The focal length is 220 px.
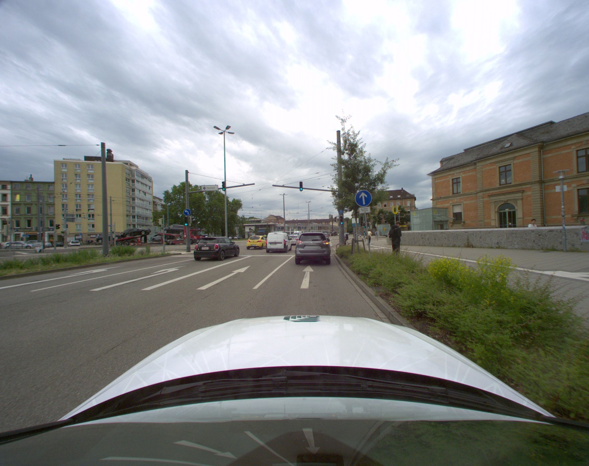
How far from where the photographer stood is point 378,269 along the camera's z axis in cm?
601

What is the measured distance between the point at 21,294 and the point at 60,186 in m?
79.1

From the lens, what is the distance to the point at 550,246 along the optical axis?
12.2 m

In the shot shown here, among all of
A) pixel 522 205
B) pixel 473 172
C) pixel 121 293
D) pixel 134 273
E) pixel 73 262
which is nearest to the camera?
pixel 121 293

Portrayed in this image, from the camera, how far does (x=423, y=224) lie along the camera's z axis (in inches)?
1153

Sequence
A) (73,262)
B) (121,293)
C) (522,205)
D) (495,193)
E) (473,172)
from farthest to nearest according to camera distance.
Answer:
(473,172) > (495,193) > (522,205) > (73,262) > (121,293)

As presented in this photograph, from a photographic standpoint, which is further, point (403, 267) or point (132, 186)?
point (132, 186)

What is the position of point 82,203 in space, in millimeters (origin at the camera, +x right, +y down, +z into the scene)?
(-59049, -7619, 60231)

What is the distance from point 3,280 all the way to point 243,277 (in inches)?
320

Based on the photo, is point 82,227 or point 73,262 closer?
point 73,262

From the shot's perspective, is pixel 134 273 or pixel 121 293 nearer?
pixel 121 293

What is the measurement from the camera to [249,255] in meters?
16.4

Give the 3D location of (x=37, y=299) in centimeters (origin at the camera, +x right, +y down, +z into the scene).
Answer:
(-622, 160, 525)

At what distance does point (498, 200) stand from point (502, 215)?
5592 millimetres

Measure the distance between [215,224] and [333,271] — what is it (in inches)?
3043

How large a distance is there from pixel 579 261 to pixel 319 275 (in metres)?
10.0

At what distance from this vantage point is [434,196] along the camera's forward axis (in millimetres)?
37083

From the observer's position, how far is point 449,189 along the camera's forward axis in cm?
3477

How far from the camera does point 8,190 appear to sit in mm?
56879

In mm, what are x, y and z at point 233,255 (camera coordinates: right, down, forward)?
(-4422, 1586, 14982)

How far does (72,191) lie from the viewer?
196ft

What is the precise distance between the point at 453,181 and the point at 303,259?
3479 centimetres

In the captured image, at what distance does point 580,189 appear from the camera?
2619 cm
